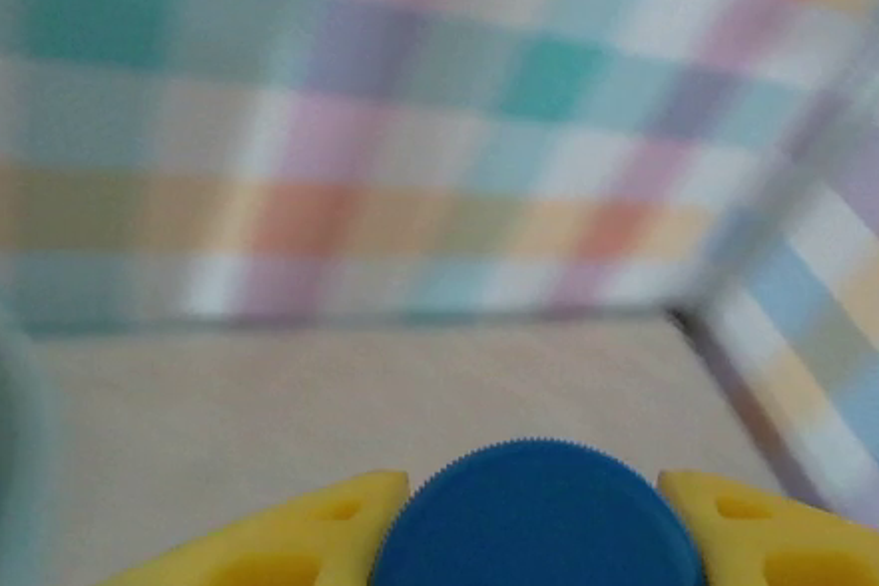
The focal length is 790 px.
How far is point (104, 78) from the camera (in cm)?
52.6
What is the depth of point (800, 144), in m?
0.901
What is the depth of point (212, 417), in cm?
64.8
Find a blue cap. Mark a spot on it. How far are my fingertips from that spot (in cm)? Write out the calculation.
Where the fingertips would meet: at (537, 516), depth: about 9.3 cm
Blue cap: at (535, 575), depth: about 6.6 cm
Forward = object depth - fingertip depth = 6.6 - 9.3 = -2.7 cm
Right of the fingertips: about 0.0 cm
Down from the fingertips: about -0.5 cm
Distance = sqrt(forward^2 + right^2 + down^2) = sqrt((-2.7)^2 + 0.0^2 + (-0.5)^2) = 2.7 cm
